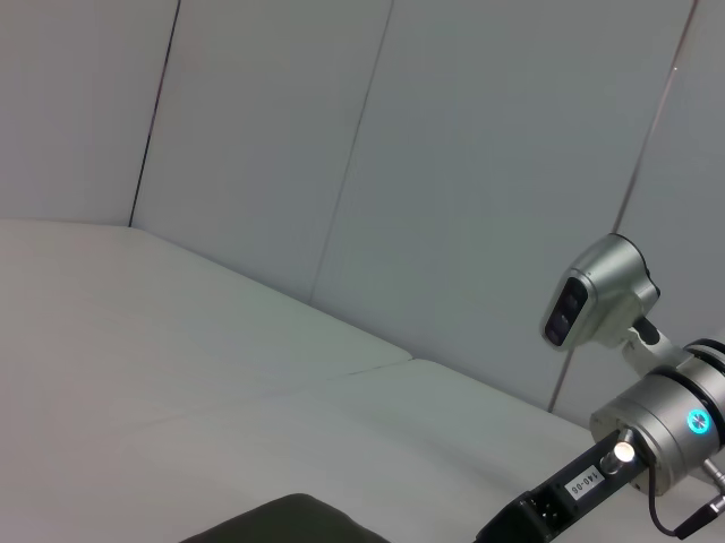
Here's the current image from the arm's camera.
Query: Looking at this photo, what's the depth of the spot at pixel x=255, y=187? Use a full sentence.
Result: The z-distance from the camera to the spot at pixel x=255, y=187 is 43.2 in.
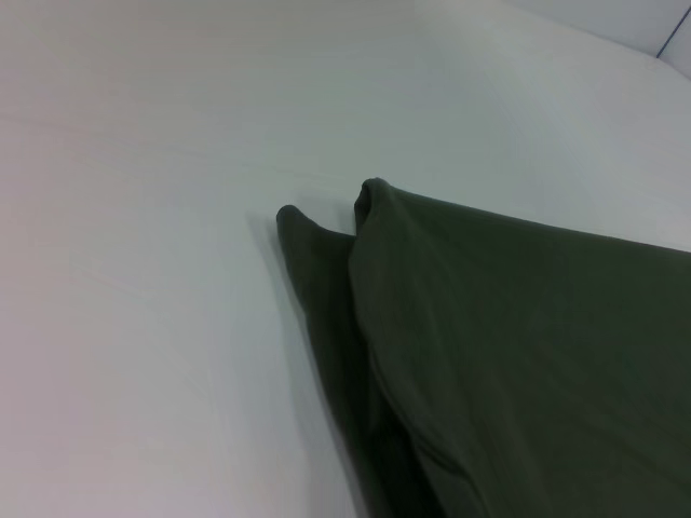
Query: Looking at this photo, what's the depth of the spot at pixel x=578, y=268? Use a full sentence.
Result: The z-distance from the camera to the spot at pixel x=578, y=268 is 16.3 in.
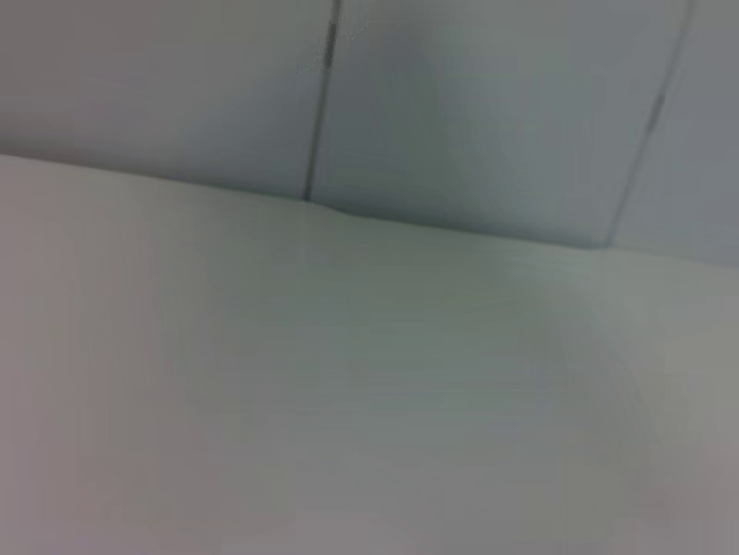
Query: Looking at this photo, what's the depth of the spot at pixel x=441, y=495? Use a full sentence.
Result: The z-distance from the camera to the spot at pixel x=441, y=495 is 16.2 in.
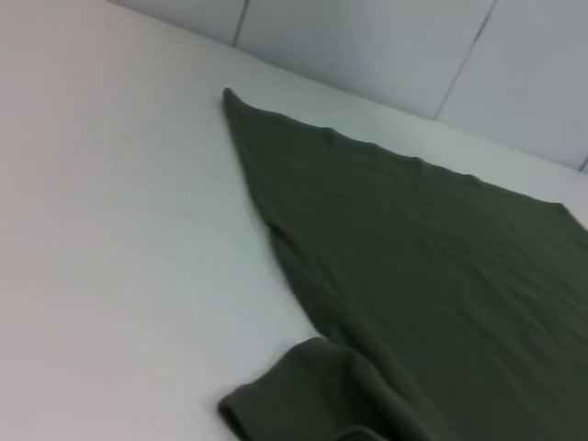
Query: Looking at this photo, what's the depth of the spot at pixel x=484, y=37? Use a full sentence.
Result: The z-distance from the camera to the spot at pixel x=484, y=37 is 38.4 in.
